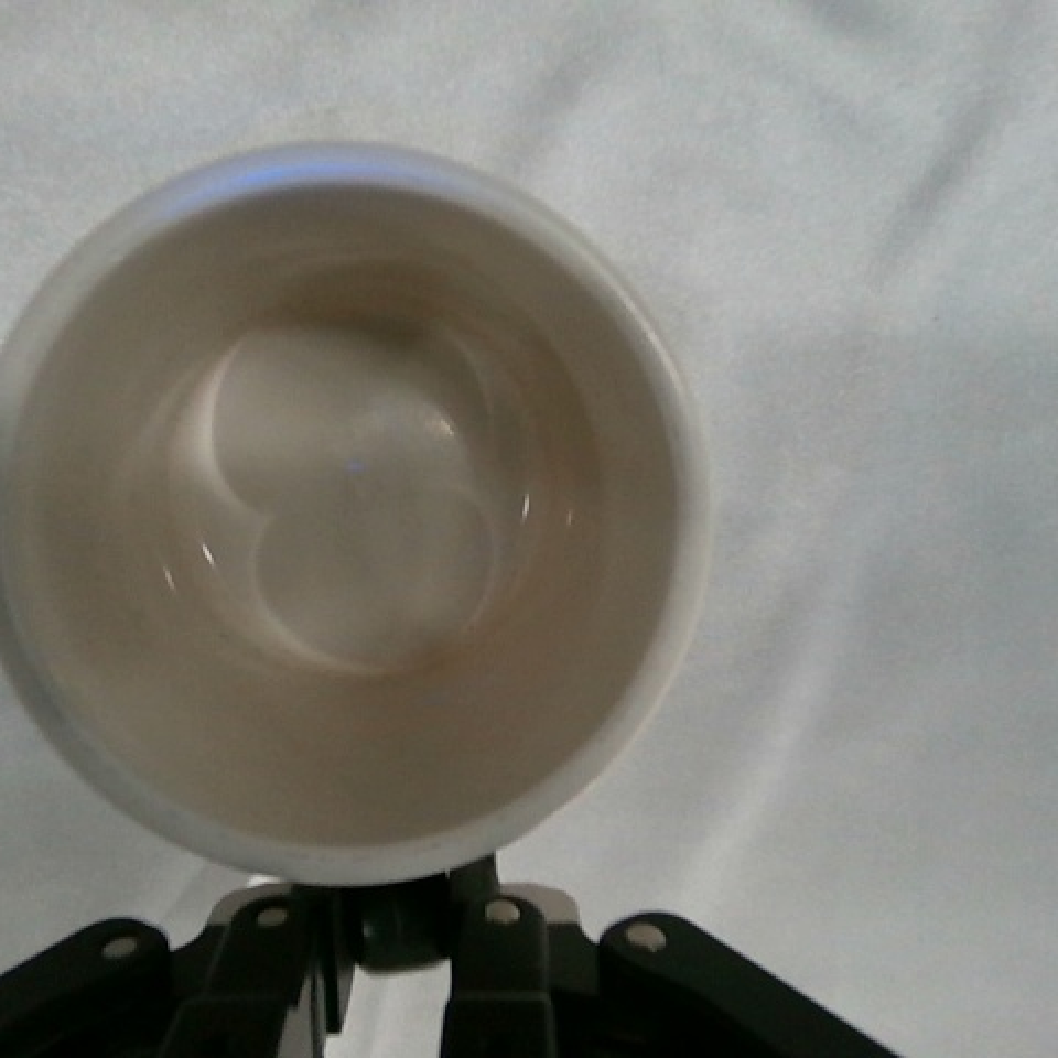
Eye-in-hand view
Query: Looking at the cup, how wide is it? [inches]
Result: 6.6 inches.
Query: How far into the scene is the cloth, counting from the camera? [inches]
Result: 7.4 inches.
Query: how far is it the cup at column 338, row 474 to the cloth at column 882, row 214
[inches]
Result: 5.3 inches.
